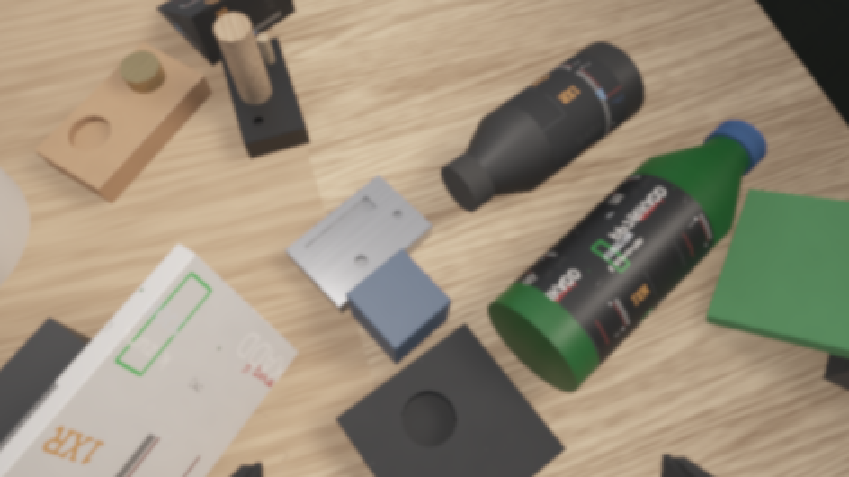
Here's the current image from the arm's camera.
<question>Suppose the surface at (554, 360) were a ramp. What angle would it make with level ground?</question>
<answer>89°</answer>
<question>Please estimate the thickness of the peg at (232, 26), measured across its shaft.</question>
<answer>1.9 centimeters</answer>
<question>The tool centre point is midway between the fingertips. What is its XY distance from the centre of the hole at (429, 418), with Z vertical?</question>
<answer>3.1 centimeters</answer>
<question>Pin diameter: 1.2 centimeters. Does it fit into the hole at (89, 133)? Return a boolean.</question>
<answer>true</answer>
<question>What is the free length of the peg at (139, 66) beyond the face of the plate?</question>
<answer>1.0 centimeters</answer>
